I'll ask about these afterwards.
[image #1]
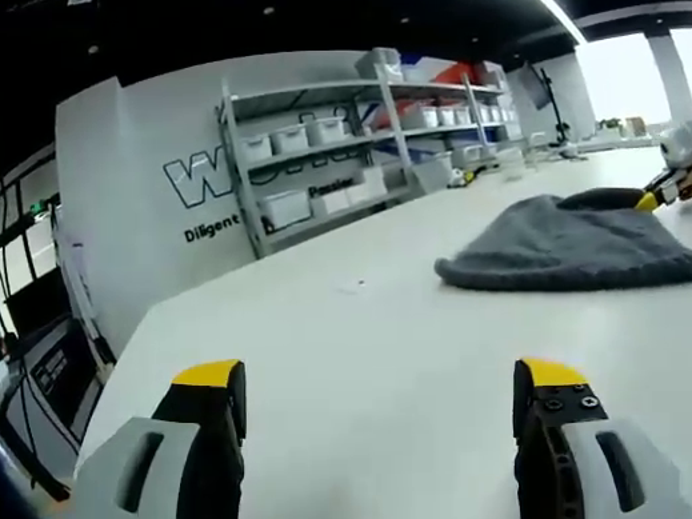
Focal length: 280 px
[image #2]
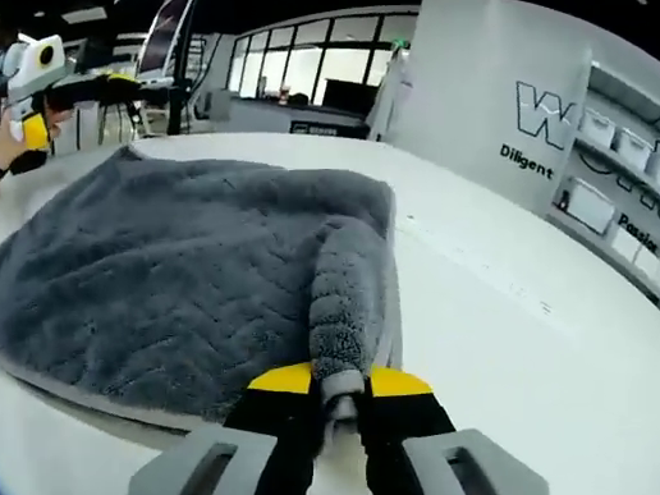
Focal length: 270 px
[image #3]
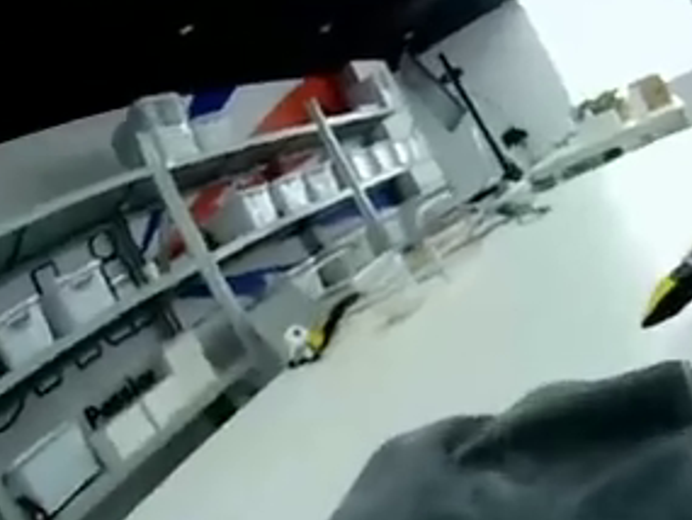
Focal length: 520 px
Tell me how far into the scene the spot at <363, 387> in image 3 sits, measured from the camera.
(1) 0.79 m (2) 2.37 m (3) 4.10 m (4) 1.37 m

1

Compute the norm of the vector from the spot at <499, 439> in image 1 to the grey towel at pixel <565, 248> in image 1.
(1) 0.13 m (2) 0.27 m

2

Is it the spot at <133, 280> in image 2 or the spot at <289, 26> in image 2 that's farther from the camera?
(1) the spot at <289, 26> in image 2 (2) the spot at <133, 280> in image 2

1

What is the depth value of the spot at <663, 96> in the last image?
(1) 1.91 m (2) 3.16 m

2

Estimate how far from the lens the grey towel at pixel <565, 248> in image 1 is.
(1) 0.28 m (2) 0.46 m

1

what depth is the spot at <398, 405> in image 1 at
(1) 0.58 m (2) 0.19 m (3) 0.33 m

2

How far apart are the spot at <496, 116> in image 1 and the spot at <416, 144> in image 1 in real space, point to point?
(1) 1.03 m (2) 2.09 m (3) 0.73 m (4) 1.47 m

4

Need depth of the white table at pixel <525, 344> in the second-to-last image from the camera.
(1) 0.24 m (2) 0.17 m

2

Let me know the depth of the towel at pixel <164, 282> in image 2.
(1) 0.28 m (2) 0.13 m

2

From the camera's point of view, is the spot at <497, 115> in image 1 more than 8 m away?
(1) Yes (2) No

2

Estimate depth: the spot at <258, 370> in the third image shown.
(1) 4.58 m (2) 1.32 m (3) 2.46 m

3

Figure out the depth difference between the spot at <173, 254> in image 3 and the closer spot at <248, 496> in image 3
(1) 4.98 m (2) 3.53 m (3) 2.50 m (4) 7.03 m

3

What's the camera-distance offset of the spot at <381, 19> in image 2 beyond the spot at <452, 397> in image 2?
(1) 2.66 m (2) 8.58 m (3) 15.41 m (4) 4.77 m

1

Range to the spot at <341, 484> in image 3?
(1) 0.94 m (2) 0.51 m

2

